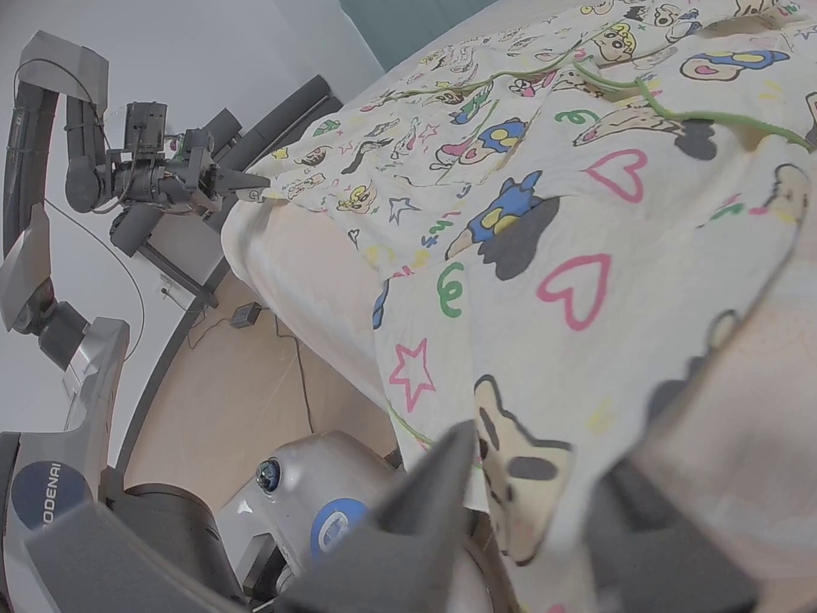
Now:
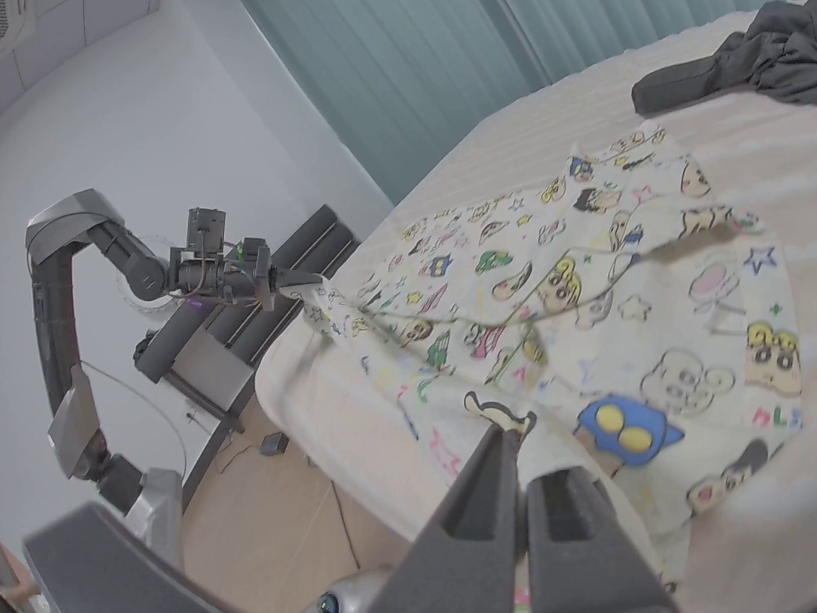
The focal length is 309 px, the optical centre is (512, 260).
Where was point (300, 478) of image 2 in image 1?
[267, 347]
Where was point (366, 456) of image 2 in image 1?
[319, 272]
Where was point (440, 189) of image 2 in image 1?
[448, 44]
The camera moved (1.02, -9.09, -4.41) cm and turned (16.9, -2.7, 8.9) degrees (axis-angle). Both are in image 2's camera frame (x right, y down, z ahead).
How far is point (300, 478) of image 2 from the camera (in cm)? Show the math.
In image 1: (267, 347)
Lens distortion: too large to triangulate
Depth ≈ 84.4 cm
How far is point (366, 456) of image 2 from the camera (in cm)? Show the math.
In image 1: (319, 272)
Lens distortion: too large to triangulate
Depth ≈ 23.9 cm
